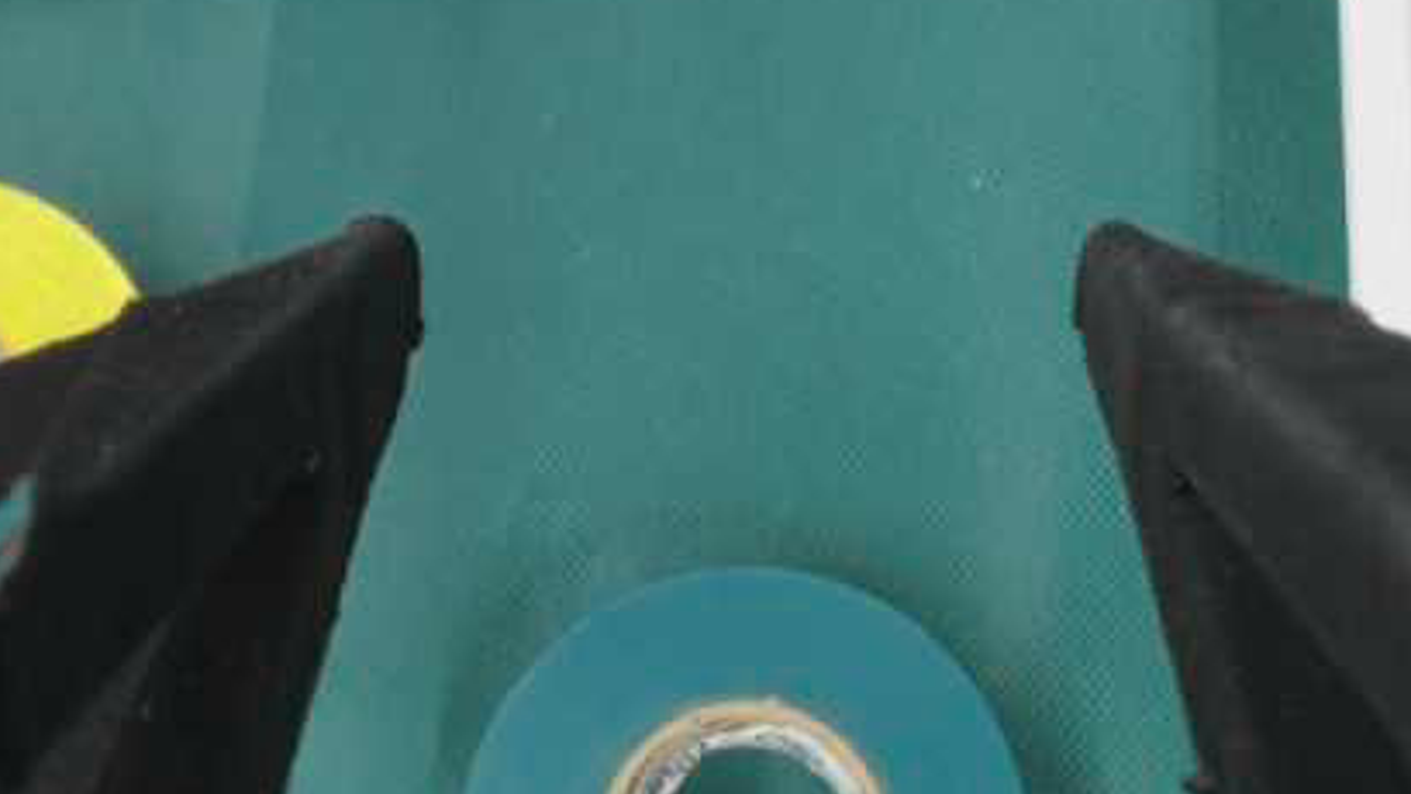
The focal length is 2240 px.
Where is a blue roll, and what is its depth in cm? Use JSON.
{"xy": [746, 654], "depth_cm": 28.9}
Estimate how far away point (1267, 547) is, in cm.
11.5
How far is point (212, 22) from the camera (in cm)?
34.3
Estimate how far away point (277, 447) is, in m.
0.122
